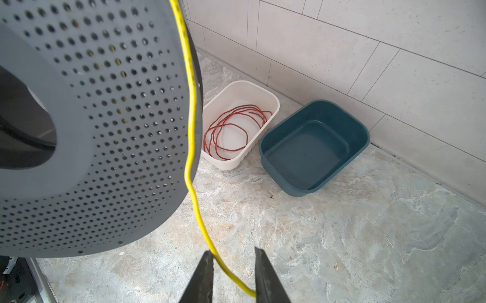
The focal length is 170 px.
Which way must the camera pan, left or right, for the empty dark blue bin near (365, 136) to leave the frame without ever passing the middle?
Left.

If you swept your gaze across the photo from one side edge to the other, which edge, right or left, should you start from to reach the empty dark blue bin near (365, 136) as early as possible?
Right.

